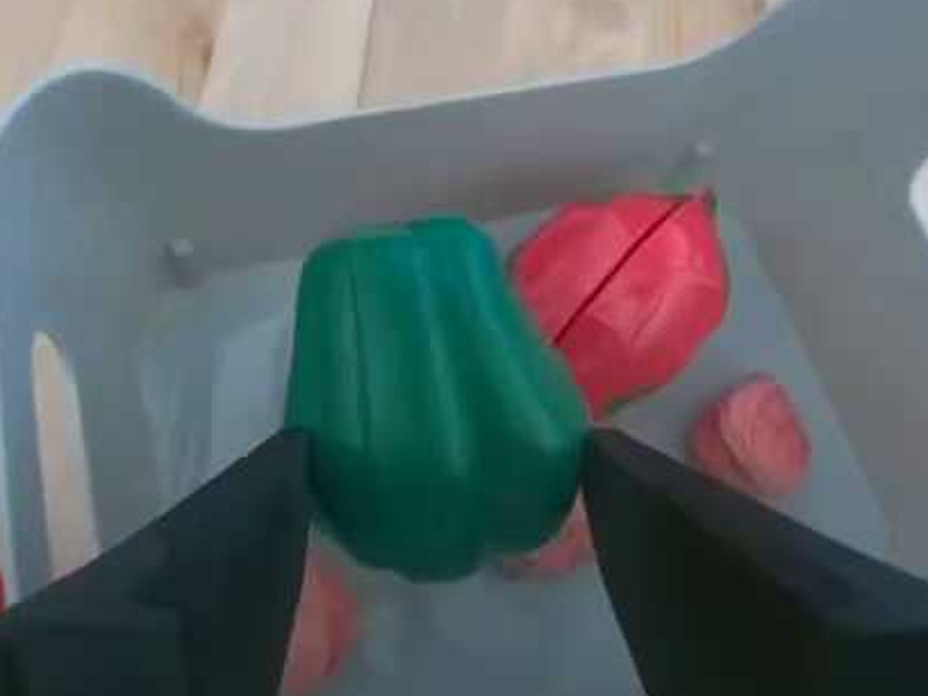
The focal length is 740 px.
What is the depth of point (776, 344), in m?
0.21
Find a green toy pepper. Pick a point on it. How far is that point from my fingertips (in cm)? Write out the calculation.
Where the fingertips would meet: pixel (460, 451), depth ≈ 10.9 cm
Green toy pepper: pixel (428, 387), depth ≈ 10.3 cm
Ahead = object depth − fingertip depth = 10.3 − 10.9 = -0.6 cm
Right of the fingertips ≈ -0.5 cm
Down from the fingertips ≈ -1.0 cm
Straight-line distance = √(ahead² + right² + down²) = √((-0.6)² + (-0.5)² + (-1.0)²) = 1.3 cm
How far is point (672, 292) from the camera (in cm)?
16.1
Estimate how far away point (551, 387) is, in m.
0.11
